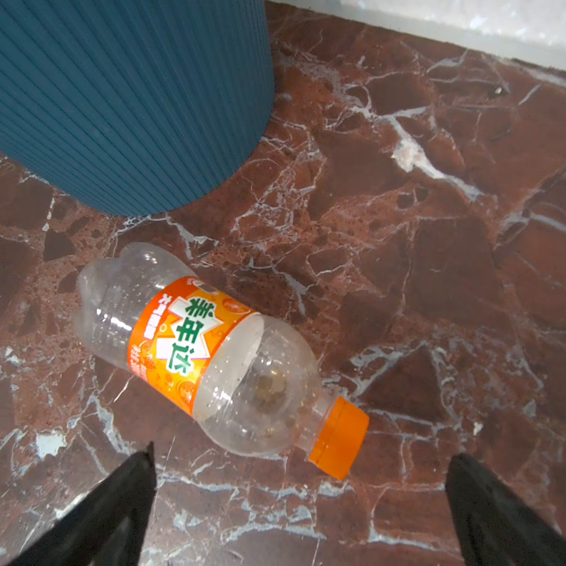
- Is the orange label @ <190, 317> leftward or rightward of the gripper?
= left
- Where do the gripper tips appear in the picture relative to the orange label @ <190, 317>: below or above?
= below
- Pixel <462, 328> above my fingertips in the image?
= yes
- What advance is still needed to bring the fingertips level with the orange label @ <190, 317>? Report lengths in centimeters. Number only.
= 6.2
